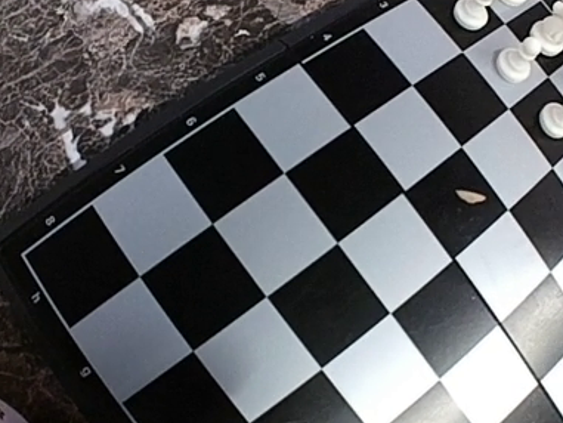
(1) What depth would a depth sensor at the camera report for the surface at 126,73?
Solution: The surface at 126,73 sits about 8.0 inches away.
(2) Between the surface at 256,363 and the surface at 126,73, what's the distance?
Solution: Straight line: 5.0 inches.
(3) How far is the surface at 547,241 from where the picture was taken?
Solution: It's about 7.4 inches away.
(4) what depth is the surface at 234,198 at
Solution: 7.1 inches from the camera.
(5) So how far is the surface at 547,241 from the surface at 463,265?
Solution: Around 1.6 inches.
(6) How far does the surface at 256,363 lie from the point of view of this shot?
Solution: It's 6.6 inches away.
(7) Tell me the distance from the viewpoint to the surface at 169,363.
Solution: It's about 6.5 inches away.
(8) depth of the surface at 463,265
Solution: I'd estimate 7.2 inches.
